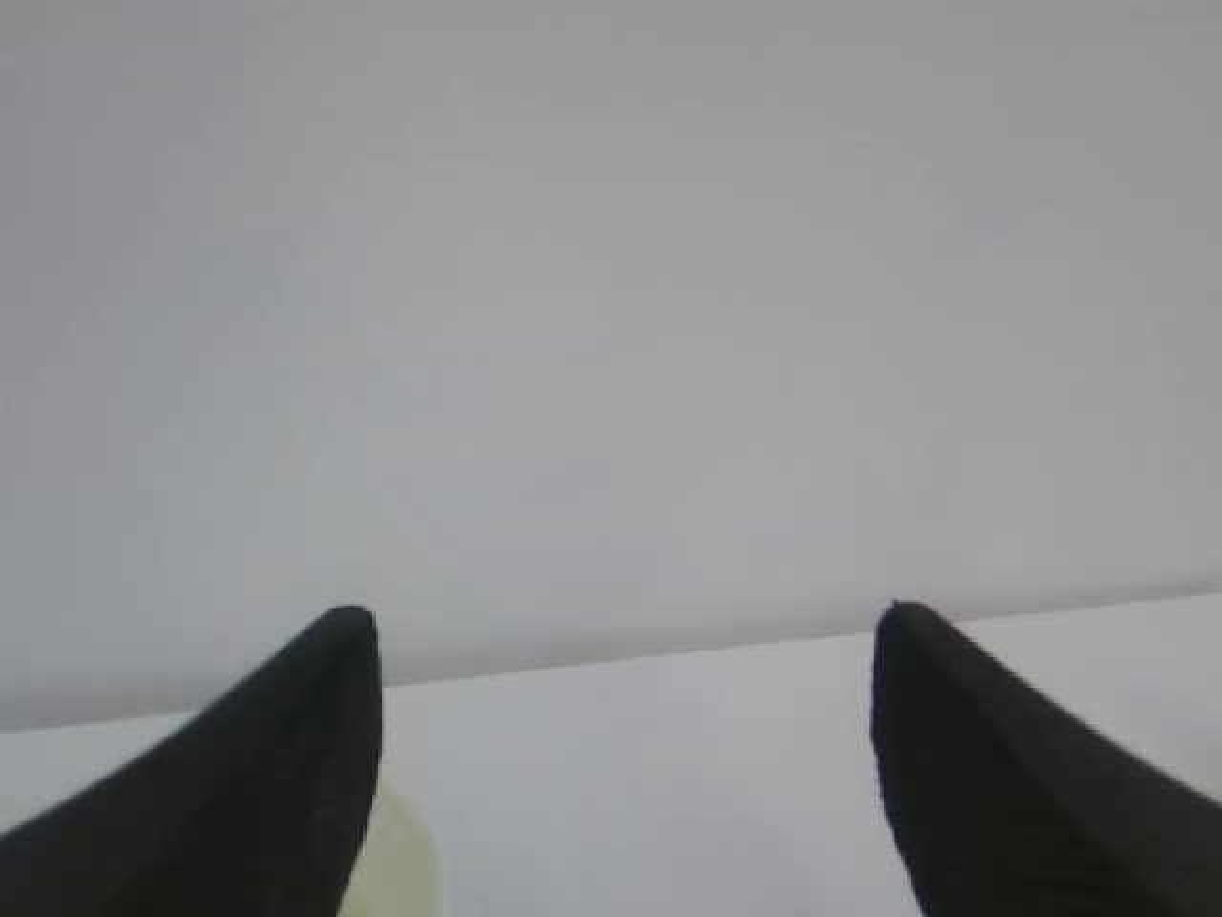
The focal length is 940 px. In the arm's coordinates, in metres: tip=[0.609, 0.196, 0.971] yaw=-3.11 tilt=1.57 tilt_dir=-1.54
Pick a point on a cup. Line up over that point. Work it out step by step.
Cup: pixel (396, 866)
Where the gripper would land: below the image
Gap right in the image ~ -0.030 m
Gap up in the image ~ 0.072 m
Image right, in the arm's axes = (cos(yaw), sin(yaw)) = (cos(-3.11), sin(-3.11)) = (-1.000, -0.032)
Image up, in the arm's axes = (-sin(yaw), cos(yaw)) = (0.032, -1.000)
Move = gap right * image right + gap up * image up = -0.030 * (-1.000, -0.032) + 0.072 * (0.032, -1.000) = (0.032, -0.071) m
New position = tip + move = (0.609, 0.196) + (0.032, -0.071) = (0.641, 0.125) m
Distance to move = sqrt(0.032**2 + (-0.071)**2) = 0.078 m
Lined up to begin with (within 0.02 m)? 0.078 >= 0.02, so no
